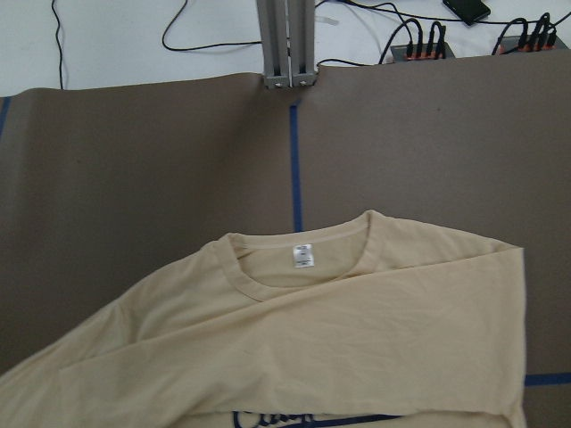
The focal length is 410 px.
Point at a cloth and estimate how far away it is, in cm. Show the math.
Location: (401, 325)
Edge pixels: (87, 319), (523, 319)
Size in pixels = 523 − 87 = 436 px
True size ≈ 45.9 cm
Depth = focal length × true size ÷ size in pixels = 410 × 45.9 ÷ 436 = 43.2 cm
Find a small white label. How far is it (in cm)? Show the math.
Location: (302, 251)
Edge pixels: (302, 244), (304, 266)
Size in pixels = √((304 − 302)² + (266 − 244)²) = 22 px
True size ≈ 2.5 cm
Depth = focal length × true size ÷ size in pixels = 410 × 2.5 ÷ 22 = 46.6 cm
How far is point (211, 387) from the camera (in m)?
0.415
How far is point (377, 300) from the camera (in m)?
0.438
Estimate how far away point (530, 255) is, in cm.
44.7
